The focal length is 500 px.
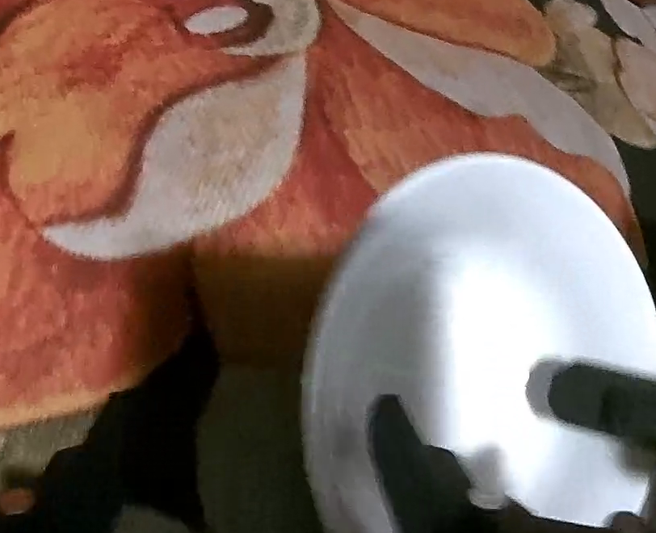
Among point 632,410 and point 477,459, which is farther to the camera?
point 477,459

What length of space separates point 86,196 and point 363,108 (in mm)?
93

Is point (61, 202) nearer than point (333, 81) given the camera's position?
Yes

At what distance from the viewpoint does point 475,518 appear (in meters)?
0.075

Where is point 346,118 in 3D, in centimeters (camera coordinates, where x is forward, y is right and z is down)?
(15.8, 0.7, -4.8)

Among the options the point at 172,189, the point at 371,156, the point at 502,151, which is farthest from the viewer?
the point at 502,151

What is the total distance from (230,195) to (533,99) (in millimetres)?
139

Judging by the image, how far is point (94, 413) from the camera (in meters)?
0.113

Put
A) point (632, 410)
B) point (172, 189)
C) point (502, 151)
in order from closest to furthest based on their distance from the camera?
point (632, 410) → point (172, 189) → point (502, 151)

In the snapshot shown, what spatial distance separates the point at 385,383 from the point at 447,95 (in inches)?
4.30

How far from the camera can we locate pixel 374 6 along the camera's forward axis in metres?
0.177

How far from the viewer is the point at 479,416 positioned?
14.2cm

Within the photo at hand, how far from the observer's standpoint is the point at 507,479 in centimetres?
13.9

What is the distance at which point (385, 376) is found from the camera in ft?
0.431

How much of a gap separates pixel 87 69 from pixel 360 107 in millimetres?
90

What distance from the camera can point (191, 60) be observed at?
146mm

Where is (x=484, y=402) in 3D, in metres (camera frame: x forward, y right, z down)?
(0.143, 0.049, 0.041)

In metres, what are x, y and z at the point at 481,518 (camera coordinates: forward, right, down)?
(0.074, 0.027, 0.042)

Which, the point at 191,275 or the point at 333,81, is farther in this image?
the point at 333,81

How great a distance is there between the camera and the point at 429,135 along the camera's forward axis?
16.8cm

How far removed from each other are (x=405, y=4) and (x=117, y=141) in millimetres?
129

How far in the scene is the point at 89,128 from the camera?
13.0 centimetres

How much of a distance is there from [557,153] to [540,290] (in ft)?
0.247
